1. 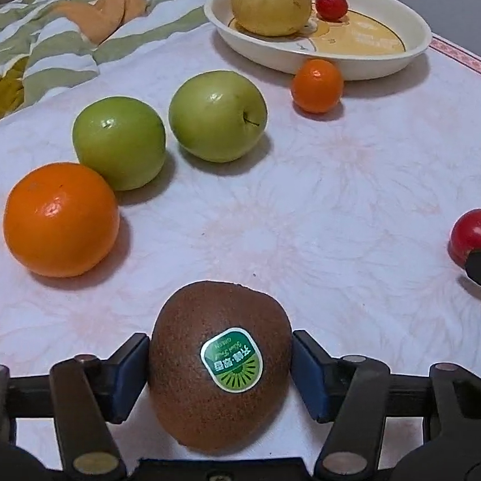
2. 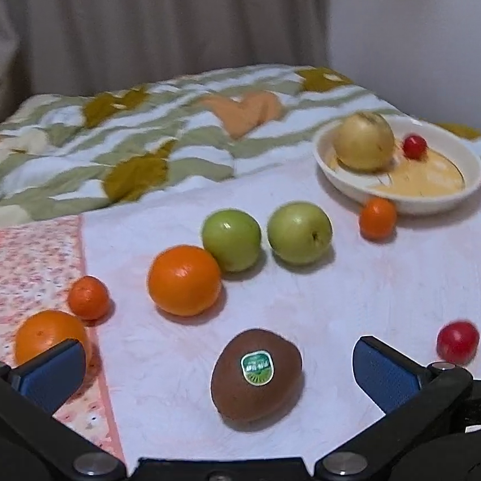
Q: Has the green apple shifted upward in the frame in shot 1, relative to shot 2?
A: yes
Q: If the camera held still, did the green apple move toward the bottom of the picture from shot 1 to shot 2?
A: yes
